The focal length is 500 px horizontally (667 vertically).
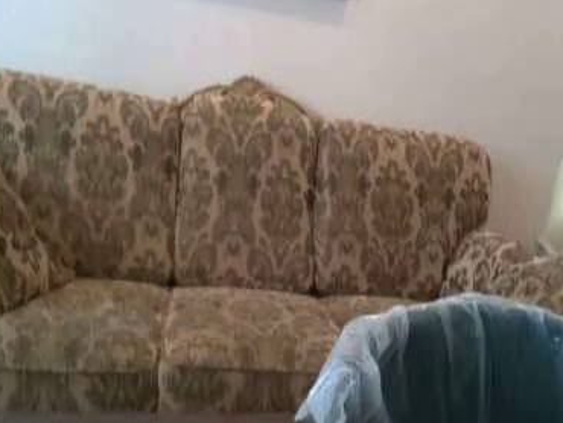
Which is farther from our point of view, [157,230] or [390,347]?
[157,230]

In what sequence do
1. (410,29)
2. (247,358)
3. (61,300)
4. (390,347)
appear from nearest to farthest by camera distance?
(390,347)
(247,358)
(61,300)
(410,29)

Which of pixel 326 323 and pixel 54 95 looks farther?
pixel 54 95

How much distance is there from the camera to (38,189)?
179.1 centimetres

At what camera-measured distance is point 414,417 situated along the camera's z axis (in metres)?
0.25

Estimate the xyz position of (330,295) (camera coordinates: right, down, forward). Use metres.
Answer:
(0.196, 0.252, 1.955)

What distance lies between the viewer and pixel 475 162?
6.899ft

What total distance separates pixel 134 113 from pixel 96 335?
0.76 metres

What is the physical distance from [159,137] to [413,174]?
3.328 feet

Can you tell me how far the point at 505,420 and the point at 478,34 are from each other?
2.39 metres

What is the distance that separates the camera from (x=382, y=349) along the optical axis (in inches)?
9.26

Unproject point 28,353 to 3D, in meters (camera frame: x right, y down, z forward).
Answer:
(-0.643, 0.272, 1.259)

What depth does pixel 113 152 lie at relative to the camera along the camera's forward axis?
1.86 metres

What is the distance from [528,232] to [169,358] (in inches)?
77.09

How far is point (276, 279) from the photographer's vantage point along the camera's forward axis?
192.5 cm

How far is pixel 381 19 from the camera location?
91.01 inches

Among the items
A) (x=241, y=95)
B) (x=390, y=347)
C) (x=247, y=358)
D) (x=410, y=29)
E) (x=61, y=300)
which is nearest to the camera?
(x=390, y=347)

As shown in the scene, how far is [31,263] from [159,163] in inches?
21.13

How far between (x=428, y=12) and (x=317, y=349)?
4.835ft

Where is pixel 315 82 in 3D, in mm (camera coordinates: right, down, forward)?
(155, -433, 2289)

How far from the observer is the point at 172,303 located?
66.74 inches

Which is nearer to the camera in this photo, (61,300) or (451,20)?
(61,300)

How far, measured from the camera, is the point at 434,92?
7.803ft
